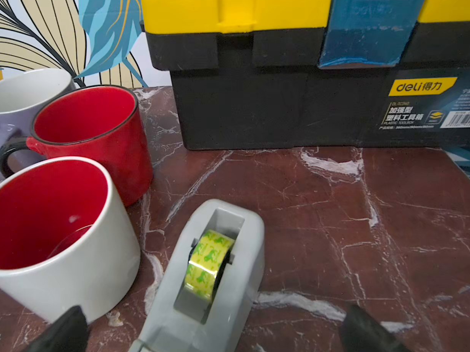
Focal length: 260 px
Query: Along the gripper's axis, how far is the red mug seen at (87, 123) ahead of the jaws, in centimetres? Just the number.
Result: 19.0
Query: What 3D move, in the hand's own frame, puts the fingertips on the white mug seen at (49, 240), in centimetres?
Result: left: 13.4, then down: 5.2, then forward: 10.0
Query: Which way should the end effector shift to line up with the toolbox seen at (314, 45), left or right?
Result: right
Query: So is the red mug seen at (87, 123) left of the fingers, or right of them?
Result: left
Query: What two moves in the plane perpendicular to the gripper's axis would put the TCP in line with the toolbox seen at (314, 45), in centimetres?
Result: right: 8.0, then up: 8.0
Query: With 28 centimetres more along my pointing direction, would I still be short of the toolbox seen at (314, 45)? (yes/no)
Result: No.
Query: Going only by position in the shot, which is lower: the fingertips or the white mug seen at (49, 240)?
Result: The fingertips.
